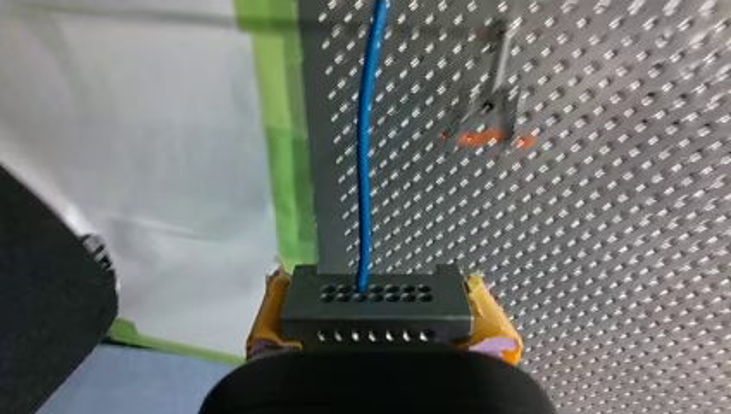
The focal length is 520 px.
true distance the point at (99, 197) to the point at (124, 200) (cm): 4
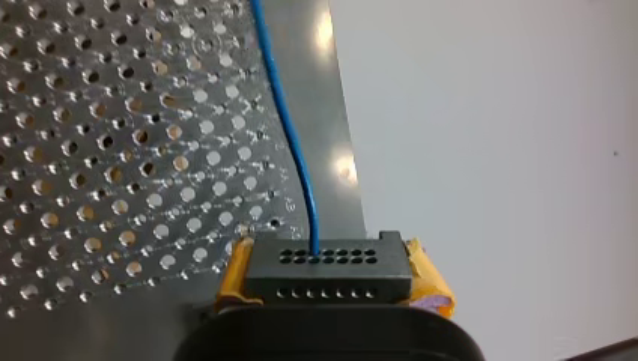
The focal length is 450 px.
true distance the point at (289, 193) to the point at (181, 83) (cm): 10
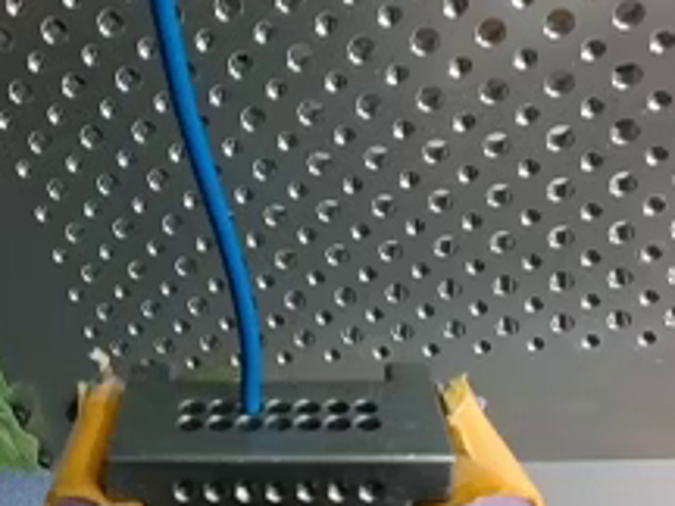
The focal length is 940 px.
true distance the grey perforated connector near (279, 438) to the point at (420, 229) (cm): 24
